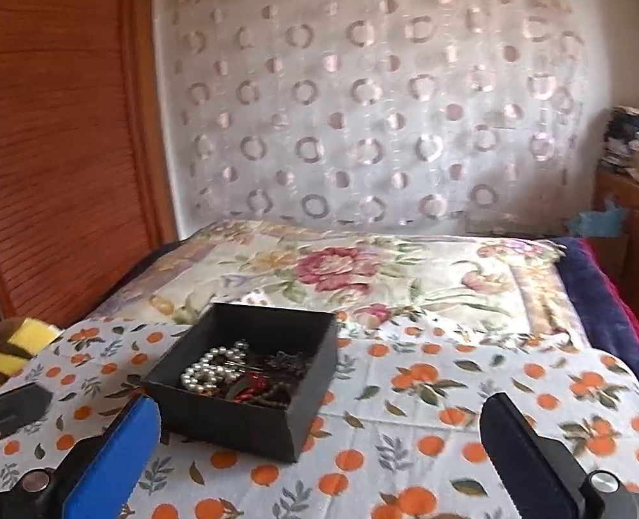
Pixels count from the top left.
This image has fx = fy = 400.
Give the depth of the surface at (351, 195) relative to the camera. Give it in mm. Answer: Close to 2176 millimetres.
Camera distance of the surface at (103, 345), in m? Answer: It's roughly 0.424 metres from the lens.
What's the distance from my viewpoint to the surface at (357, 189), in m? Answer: It's 2.160 metres away.
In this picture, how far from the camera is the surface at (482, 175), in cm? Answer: About 196.2 centimetres.
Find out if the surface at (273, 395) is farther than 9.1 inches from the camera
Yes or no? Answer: yes
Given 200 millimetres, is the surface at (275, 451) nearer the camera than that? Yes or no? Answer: no
